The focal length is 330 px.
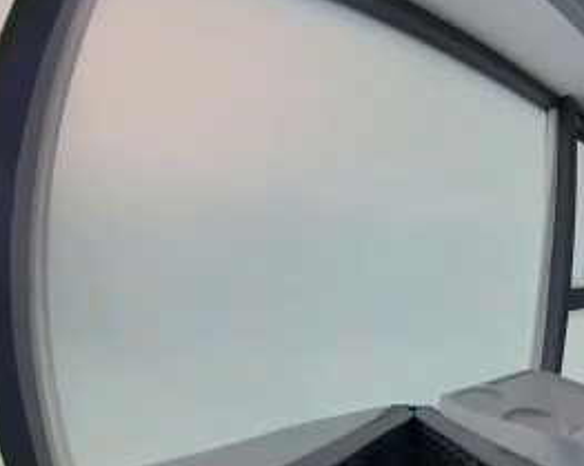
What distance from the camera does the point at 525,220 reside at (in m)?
1.10

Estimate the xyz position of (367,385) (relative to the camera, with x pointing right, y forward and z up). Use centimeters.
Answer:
(19.7, 89.8, -44.0)

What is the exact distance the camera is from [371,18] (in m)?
0.88

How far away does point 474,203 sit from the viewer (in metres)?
1.01

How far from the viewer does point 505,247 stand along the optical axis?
3.503 ft

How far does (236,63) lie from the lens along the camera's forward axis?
778 millimetres

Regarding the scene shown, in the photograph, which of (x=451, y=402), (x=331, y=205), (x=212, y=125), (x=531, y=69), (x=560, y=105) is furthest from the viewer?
(x=560, y=105)

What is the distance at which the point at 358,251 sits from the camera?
88.3 cm

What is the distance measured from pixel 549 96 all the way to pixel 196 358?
1.56m

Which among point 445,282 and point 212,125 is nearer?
point 212,125

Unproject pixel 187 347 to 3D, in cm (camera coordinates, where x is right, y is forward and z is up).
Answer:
(-24.1, 75.9, -25.0)

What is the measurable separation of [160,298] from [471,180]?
0.97 m

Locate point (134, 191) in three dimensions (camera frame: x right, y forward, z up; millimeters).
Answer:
(-333, 724, 85)

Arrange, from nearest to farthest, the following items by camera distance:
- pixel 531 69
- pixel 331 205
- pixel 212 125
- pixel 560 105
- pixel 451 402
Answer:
pixel 451 402
pixel 212 125
pixel 331 205
pixel 531 69
pixel 560 105

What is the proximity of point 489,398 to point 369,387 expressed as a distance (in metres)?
0.51

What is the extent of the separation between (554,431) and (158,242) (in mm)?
791

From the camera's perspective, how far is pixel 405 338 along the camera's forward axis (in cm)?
93.5

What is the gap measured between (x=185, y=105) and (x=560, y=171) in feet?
4.58

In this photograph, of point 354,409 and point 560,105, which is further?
point 560,105

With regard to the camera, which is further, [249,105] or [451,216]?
[451,216]

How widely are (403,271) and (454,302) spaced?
246 millimetres

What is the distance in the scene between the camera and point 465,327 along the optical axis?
1.01 m

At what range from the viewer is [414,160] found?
3.061ft
